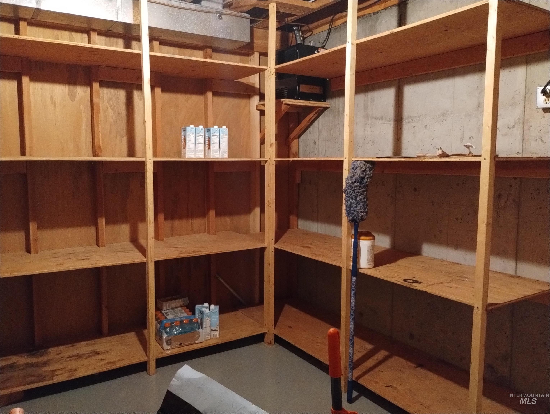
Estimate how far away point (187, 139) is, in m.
2.825
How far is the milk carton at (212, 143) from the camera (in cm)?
294.2
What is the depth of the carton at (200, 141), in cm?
288.5
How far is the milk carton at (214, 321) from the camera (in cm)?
307.3
